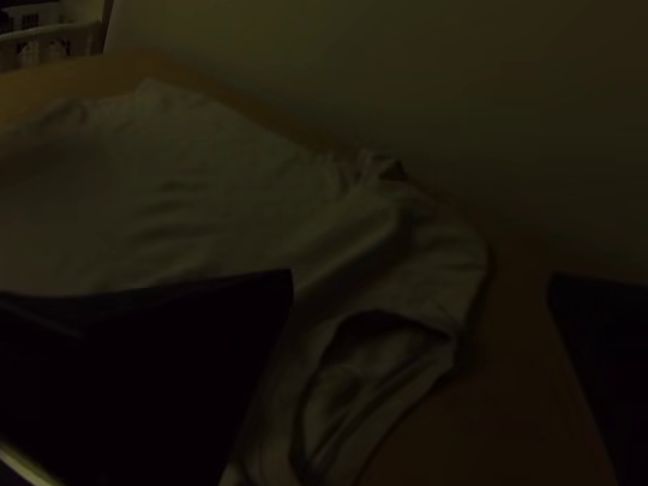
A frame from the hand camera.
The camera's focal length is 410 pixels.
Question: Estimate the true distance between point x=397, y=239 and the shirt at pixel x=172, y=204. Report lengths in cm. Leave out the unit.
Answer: 23.0

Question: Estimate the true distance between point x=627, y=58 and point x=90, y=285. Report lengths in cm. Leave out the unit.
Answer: 59.3

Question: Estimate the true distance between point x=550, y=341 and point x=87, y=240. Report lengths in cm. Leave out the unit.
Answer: 42.9

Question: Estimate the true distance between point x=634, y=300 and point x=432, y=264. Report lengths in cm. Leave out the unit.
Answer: 34.4

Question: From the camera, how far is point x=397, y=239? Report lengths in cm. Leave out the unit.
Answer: 40.3

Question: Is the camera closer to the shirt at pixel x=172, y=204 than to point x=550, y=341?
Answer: No.

